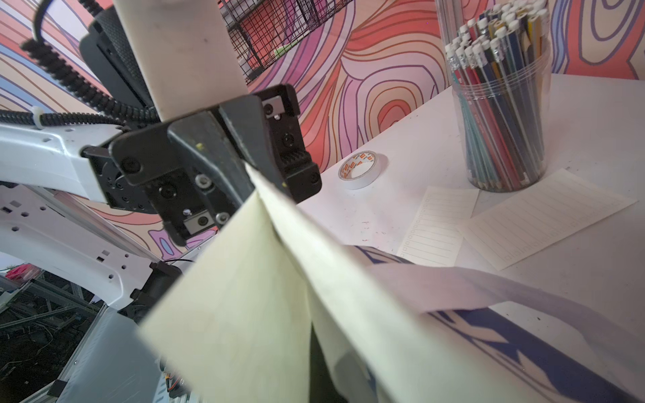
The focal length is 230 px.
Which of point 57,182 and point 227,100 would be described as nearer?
point 227,100

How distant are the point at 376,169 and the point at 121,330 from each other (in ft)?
2.504

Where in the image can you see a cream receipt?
[227, 314]

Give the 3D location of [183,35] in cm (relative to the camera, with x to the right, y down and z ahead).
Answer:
(-6.2, -7.5, 10.9)

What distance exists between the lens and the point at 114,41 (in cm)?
14.9

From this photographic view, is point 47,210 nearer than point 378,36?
Yes

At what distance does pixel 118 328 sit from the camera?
0.616 metres

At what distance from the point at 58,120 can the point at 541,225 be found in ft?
1.689

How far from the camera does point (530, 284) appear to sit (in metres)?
0.229

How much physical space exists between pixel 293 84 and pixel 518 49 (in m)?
0.438

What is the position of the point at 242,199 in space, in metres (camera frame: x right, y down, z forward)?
(-0.027, -0.001, 0.086)

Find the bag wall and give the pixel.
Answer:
(384,314)

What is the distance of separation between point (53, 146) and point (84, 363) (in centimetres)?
68.2

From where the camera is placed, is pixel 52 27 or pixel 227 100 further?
pixel 52 27

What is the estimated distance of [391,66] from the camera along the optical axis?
0.570 meters

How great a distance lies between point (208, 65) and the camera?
0.120 meters

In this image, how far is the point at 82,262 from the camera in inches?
12.19

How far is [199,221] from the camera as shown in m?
0.143

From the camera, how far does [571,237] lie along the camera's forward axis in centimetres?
23.7
